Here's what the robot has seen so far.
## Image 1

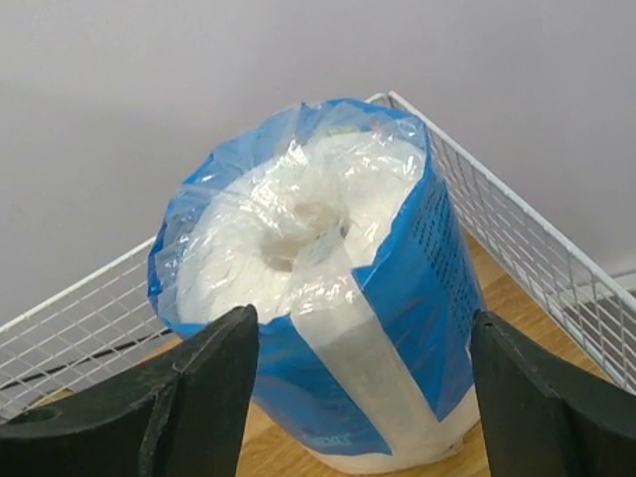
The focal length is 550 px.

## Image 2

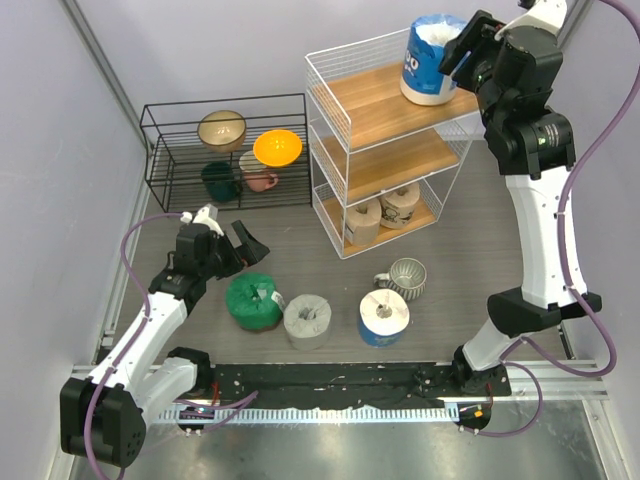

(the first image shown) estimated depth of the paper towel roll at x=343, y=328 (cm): 15.8
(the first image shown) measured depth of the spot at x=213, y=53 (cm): 47.8
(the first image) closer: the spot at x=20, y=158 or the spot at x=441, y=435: spot at x=441, y=435
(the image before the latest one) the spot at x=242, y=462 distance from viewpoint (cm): 27.1
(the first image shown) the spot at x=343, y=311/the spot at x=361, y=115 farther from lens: spot at x=361, y=115
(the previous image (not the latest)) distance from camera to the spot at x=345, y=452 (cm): 21.1
